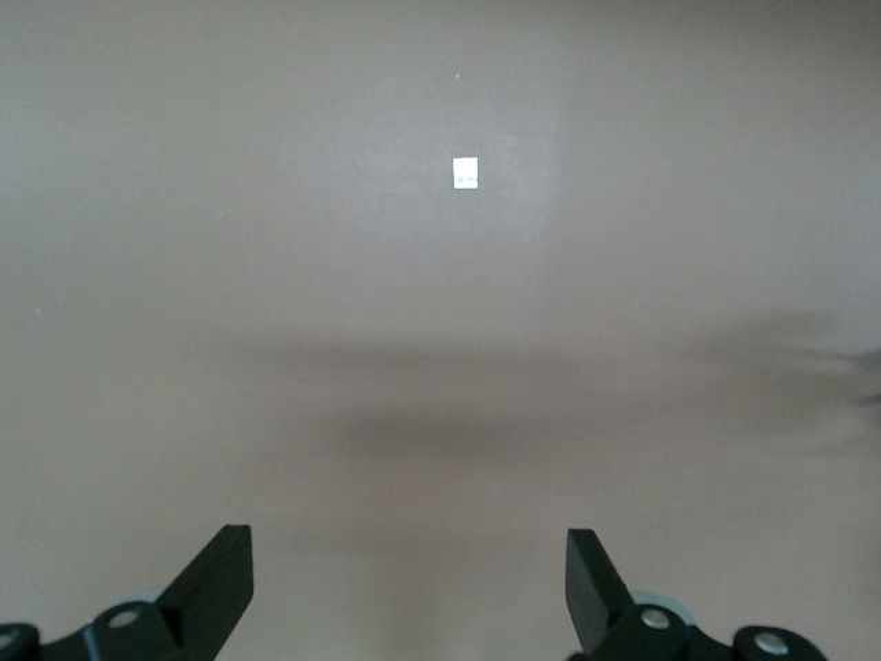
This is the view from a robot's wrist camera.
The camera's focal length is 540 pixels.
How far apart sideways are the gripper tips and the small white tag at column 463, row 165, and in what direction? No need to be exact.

right by 1 inch

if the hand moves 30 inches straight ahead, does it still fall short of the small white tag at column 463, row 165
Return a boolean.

false

